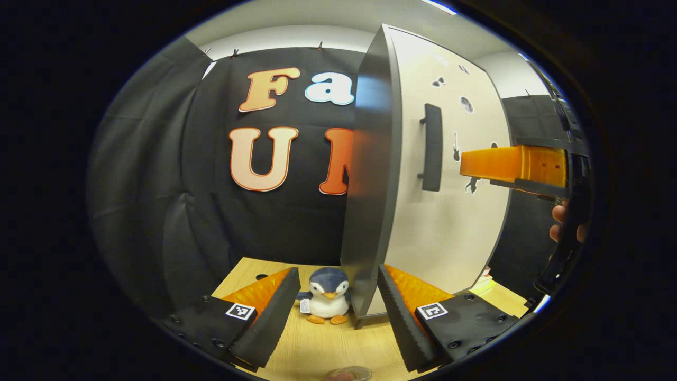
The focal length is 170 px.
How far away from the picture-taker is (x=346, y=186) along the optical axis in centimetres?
69.7

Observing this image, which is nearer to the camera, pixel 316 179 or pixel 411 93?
pixel 411 93

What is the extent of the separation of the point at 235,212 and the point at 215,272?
18.12 inches

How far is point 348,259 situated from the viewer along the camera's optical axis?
1.494 feet

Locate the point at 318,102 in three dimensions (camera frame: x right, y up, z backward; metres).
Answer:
(-0.083, 0.469, -0.674)

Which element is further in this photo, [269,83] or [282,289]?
[269,83]

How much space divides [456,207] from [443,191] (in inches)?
2.06

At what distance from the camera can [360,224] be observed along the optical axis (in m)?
0.382

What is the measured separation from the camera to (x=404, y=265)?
0.848 feet

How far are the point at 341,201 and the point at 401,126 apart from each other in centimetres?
51.5

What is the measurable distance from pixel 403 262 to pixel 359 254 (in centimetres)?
12.2

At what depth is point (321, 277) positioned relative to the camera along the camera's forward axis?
1.147 feet

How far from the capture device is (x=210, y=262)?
0.655 m

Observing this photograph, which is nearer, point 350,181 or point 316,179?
point 350,181

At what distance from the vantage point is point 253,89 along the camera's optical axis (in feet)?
2.044

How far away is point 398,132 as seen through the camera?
22.8 centimetres

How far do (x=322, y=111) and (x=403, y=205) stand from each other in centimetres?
63.7

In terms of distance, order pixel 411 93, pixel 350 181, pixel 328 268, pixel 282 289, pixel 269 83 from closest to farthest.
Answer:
pixel 282 289 < pixel 411 93 < pixel 328 268 < pixel 350 181 < pixel 269 83

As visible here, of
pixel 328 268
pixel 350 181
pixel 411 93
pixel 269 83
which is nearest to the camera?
pixel 411 93

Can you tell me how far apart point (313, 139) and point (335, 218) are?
0.393 meters

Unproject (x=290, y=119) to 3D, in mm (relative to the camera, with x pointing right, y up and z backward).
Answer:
(-203, 368, -662)

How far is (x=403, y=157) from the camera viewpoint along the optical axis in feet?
0.757

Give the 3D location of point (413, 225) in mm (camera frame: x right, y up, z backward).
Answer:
(123, -59, -248)
